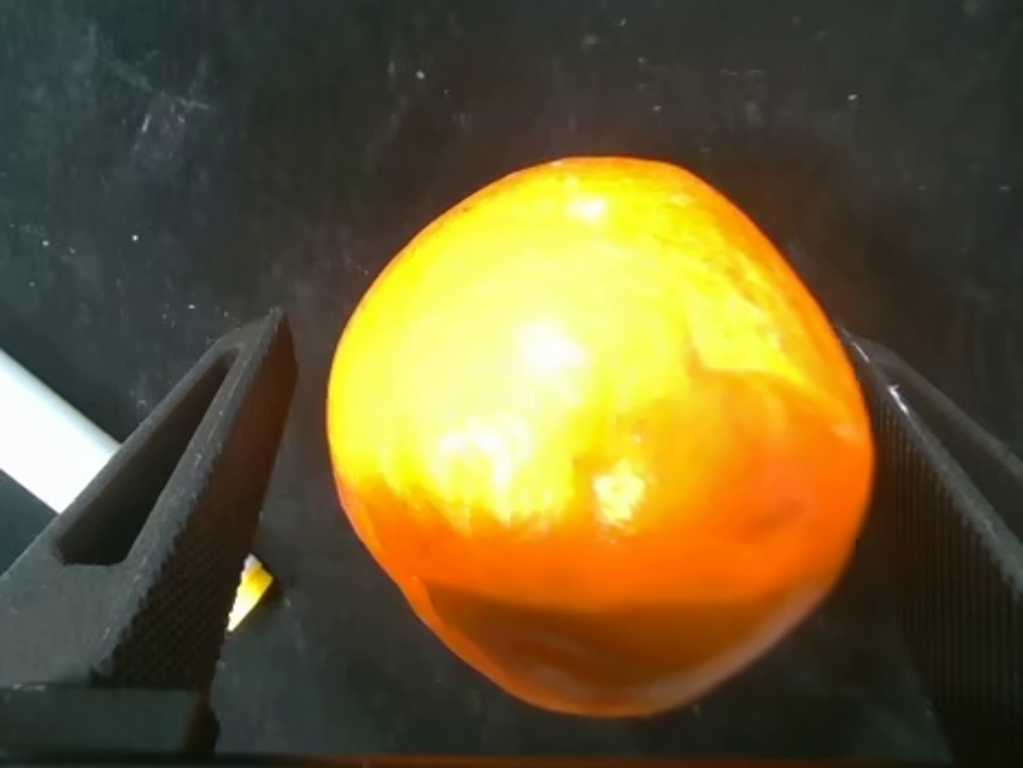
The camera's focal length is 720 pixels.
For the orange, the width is 60 mm.
